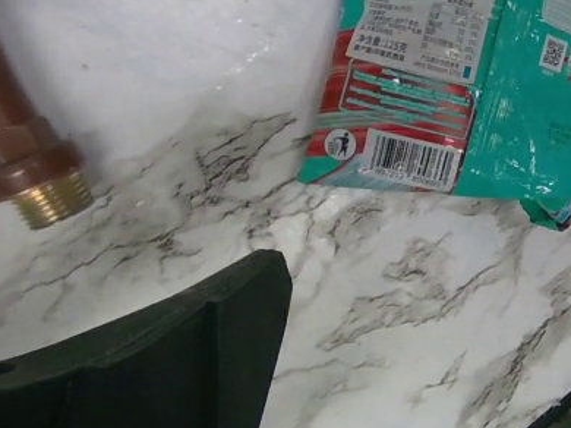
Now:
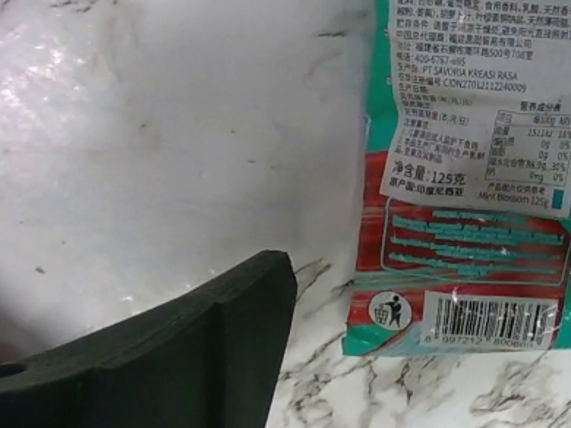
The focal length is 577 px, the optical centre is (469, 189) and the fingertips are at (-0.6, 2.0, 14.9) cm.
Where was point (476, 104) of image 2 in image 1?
out of view
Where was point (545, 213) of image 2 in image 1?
[458, 80]
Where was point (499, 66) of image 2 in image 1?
out of view
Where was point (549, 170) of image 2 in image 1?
[463, 51]
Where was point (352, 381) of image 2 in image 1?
[295, 223]
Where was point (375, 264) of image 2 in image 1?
[335, 107]
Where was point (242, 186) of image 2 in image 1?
[243, 42]
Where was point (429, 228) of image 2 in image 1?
[378, 81]
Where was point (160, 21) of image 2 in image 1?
out of view
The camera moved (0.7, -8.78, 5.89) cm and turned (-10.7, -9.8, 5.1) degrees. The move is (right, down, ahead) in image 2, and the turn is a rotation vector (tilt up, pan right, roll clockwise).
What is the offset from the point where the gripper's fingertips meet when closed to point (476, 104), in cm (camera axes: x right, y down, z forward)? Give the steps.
Same point in image 1: out of view, so can't triangulate
Depth ~ 13.6 cm
Right of the camera = (x - centre x) * depth / focal length = (476 - 469) * 13.6 / 577 = 0.2 cm
Down from the camera = (y - centre y) * depth / focal length = (104 - 189) * 13.6 / 577 = -2.0 cm
From the fingertips = (right, down, depth) - fingertips = (0.2, -2.0, 13.6) - (-0.6, 2.0, 14.9) = (0.8, -4.0, -1.3) cm
Would closing now pinch that exact spot? no
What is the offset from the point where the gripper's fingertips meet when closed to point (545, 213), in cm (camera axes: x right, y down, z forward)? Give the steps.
Same point in image 1: (458, 80)
Lens distortion: small
Corrected for the turn = (458, 80) rotated by (10.7, 9.8, -5.1) degrees = (544, -42)
Parallax in y = -42 - 213 = -255 px
Pixels from centre = -42 - 189 = -231 px
Depth = (focal length * move down - pixels from centre * move ahead) / parallax = (577 * (-8.78) - (-231) * 5.89) / (-255) = (-5066.06 - (-1360.59)) / (-255) = -3705.47 / (-255) = 14.5 cm
Right of the camera = (x - centre x) * depth / focal length = (545 - 469) * 14.5 / 577 = 1.9 cm
Down from the camera = (y - centre y) * depth / focal length = (213 - 189) * 14.5 / 577 = 0.6 cm
From the fingertips = (right, down, depth) - fingertips = (1.9, 0.6, 14.5) - (-0.6, 2.0, 14.9) = (2.5, -1.4, -0.4) cm
Would closing now pinch that exact spot? maybe
